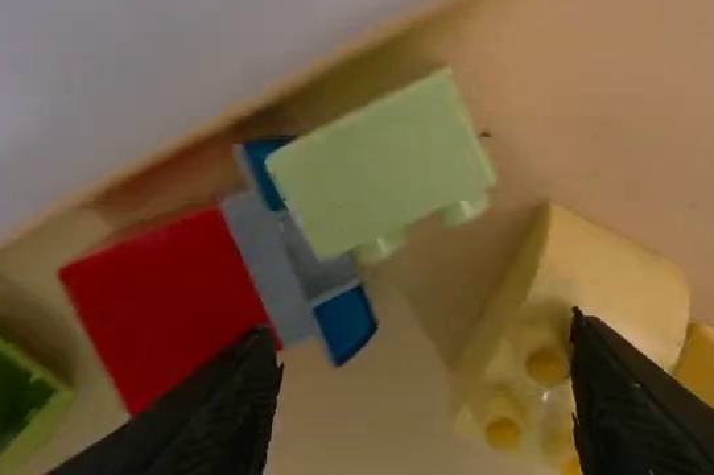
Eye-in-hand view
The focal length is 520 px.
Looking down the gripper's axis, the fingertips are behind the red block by 6 millimetres.
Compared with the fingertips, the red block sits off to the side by 50 millimetres to the left.
